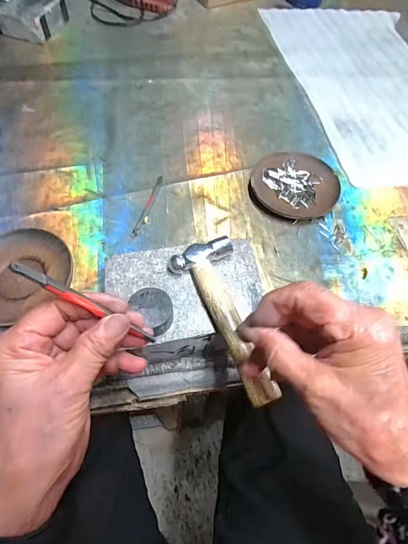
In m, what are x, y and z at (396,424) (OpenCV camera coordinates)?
(0.098, 0.077, 0.171)

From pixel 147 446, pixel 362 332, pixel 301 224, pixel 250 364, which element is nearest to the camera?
pixel 362 332

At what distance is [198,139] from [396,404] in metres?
0.433

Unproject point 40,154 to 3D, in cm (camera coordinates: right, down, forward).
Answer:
(-22.7, -16.4, 47.0)

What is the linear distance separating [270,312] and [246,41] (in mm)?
632

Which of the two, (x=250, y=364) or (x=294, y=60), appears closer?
(x=250, y=364)

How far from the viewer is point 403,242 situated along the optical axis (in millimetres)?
427

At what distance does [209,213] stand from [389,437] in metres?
0.318

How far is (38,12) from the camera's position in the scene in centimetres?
57.6

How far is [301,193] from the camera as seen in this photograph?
0.447 metres

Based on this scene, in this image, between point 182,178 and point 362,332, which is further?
point 182,178

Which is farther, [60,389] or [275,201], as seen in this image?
[275,201]

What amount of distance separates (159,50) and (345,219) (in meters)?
0.456

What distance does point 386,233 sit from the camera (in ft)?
1.413

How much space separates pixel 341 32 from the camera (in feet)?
2.152

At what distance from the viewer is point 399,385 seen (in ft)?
0.568

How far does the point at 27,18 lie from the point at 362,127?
582 millimetres

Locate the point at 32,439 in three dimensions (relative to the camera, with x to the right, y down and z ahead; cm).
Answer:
(-8.7, 8.5, 17.1)

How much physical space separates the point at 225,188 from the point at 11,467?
0.370 m

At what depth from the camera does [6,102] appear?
0.521 m

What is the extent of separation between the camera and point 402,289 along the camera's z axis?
0.392 meters

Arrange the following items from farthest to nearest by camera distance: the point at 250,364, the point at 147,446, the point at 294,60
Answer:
the point at 147,446, the point at 294,60, the point at 250,364

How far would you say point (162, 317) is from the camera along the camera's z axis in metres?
0.276
